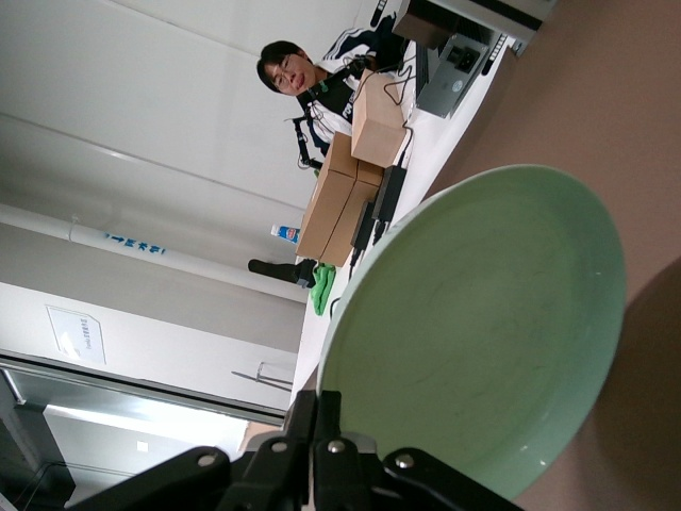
Between the surface at (562,329) and the surface at (529,36), the one lying at greater depth is the surface at (529,36).
The camera depth at the green plate at (479,330) is 0.176 metres.
The green plate at (479,330) and the surface at (17,136) are 3.185 metres apart.
